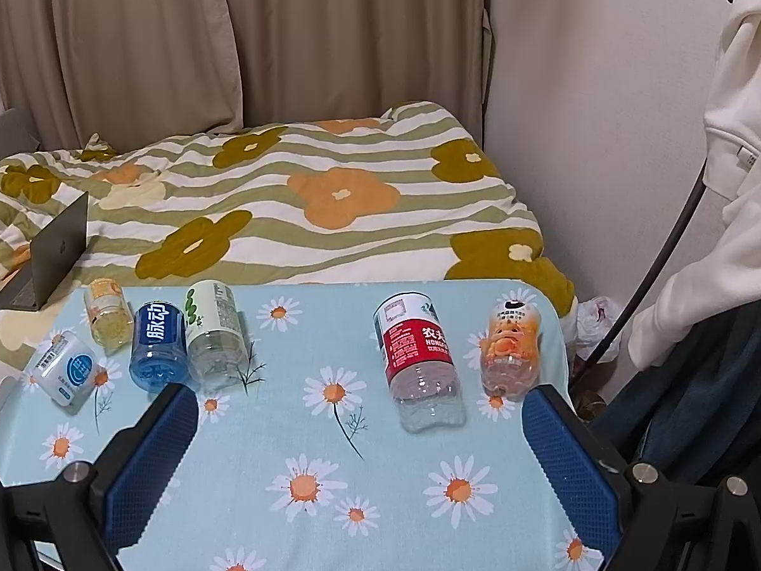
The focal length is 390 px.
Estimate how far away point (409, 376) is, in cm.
33.6
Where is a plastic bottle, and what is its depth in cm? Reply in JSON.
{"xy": [424, 383], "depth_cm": 33.4}
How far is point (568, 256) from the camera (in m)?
0.95
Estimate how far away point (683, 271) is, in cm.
21.5
